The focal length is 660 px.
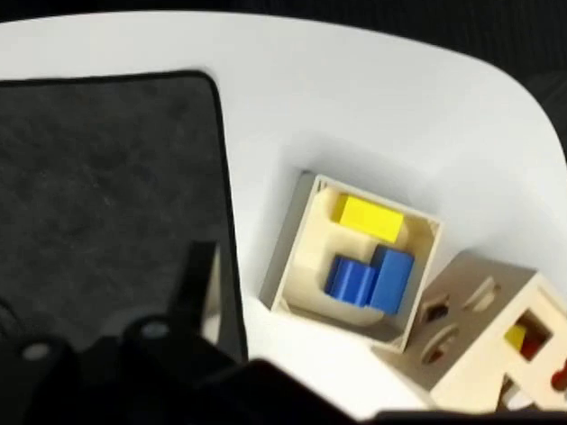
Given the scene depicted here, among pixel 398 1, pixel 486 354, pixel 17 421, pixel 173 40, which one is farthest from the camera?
pixel 398 1

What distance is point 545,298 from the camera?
0.605m

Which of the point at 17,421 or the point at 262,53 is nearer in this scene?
the point at 17,421

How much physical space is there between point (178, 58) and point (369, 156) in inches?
8.38

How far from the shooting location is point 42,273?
0.605m

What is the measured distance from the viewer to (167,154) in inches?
24.66

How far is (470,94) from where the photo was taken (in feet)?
2.274

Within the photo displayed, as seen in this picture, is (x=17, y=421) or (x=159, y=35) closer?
(x=17, y=421)

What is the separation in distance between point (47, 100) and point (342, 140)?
0.285 meters

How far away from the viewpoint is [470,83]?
2.272ft

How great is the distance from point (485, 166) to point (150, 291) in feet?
1.208

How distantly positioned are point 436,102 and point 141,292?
0.355 meters

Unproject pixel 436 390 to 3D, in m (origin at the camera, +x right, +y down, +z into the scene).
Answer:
(0.130, 0.151, 0.571)

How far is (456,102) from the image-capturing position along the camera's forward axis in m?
0.690

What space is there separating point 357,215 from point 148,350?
531mm

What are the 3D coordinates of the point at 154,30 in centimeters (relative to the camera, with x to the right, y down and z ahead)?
(-12.3, -17.4, 62.1)

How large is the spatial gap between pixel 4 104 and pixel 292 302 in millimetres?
326

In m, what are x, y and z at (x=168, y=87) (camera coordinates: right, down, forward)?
(-0.110, -0.119, 0.623)

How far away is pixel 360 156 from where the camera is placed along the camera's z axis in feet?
2.201

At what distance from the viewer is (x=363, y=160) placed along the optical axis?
672 millimetres

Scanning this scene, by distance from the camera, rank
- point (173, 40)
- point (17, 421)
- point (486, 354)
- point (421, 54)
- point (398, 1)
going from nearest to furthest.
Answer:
point (17, 421), point (486, 354), point (173, 40), point (421, 54), point (398, 1)

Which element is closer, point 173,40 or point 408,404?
point 173,40

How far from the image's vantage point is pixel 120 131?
0.615m
